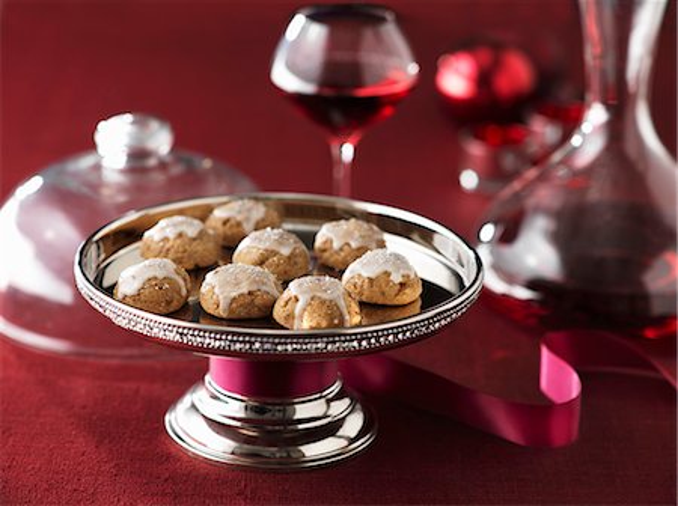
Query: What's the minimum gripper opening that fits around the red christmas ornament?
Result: The span of the red christmas ornament from edge to edge is 0.3 ft.
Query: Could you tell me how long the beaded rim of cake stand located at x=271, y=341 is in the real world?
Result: Lengthwise, the beaded rim of cake stand located at x=271, y=341 comes in at around 0.7 ft.
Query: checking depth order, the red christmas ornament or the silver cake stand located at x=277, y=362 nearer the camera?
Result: Between the red christmas ornament and the silver cake stand located at x=277, y=362, the one more in the foreground is the silver cake stand.
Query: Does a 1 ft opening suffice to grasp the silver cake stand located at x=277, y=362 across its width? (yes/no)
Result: Yes.
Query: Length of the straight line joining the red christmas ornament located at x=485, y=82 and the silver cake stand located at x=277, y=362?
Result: A straight line from the red christmas ornament located at x=485, y=82 to the silver cake stand located at x=277, y=362 would be 2.0 ft long.
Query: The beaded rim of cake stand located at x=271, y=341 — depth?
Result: From where the picture was taken, the beaded rim of cake stand located at x=271, y=341 is about 3.8 ft away.
